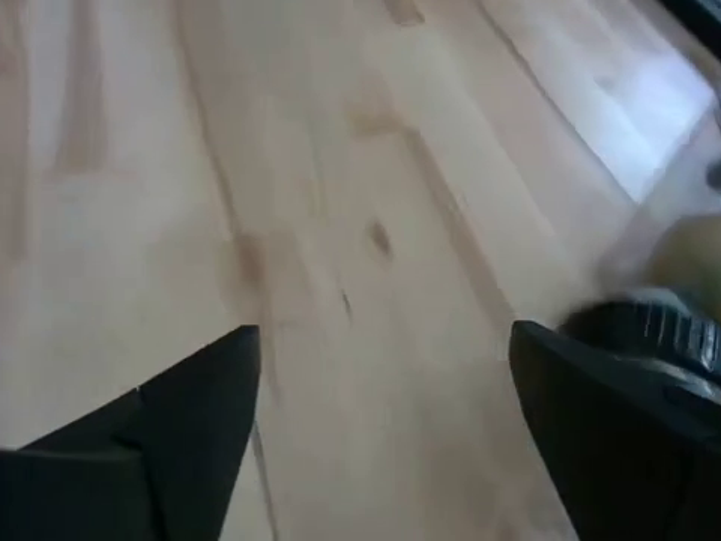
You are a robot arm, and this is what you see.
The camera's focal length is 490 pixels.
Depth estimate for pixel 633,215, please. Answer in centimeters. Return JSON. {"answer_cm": 26.9}
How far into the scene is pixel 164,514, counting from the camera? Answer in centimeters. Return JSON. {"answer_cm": 6.3}
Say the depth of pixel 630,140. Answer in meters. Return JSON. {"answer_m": 0.298}
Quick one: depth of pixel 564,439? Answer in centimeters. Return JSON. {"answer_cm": 8.7}
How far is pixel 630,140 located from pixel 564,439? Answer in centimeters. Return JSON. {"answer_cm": 27.0}
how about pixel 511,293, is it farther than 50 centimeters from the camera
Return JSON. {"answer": false}
